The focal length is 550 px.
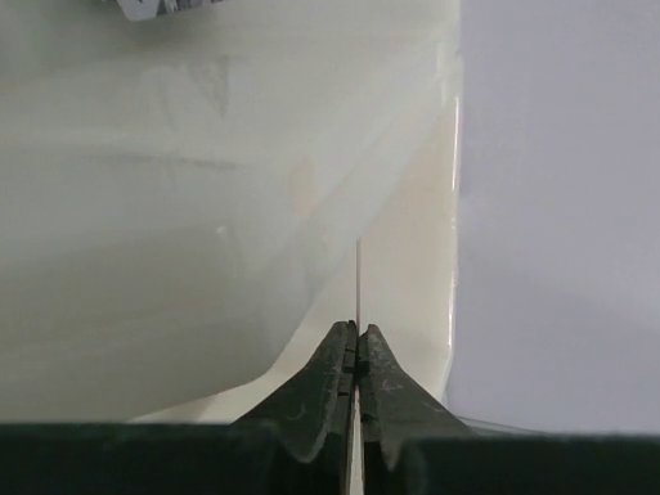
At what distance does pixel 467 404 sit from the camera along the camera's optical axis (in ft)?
2.751

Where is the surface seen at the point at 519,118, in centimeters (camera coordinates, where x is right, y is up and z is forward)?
(15.2, 10.3, 43.9)

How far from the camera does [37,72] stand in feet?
0.409

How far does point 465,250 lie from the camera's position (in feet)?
1.892

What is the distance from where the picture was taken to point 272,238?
6.9 centimetres

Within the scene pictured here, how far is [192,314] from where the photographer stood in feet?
0.213

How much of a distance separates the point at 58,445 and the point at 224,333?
0.032m

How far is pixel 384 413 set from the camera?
8.3cm

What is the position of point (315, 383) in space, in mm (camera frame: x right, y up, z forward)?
(-2, -24, 96)

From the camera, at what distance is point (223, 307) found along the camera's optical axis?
6.5 cm

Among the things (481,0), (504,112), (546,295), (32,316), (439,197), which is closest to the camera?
(32,316)

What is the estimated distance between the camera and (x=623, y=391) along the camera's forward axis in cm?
68.0

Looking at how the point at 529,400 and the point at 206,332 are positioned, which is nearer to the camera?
the point at 206,332

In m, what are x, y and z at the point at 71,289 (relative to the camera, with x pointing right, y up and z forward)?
(-0.029, -0.005, 0.063)

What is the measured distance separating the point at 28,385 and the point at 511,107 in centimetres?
43.0

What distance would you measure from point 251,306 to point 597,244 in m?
0.517

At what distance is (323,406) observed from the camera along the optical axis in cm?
8.6

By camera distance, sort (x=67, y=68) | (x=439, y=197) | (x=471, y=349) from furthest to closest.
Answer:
(x=471, y=349) → (x=439, y=197) → (x=67, y=68)

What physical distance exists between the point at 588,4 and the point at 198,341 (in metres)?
0.388

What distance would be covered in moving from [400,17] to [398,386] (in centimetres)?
11.5

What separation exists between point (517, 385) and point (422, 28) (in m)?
0.679

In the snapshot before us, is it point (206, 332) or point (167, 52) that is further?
point (167, 52)
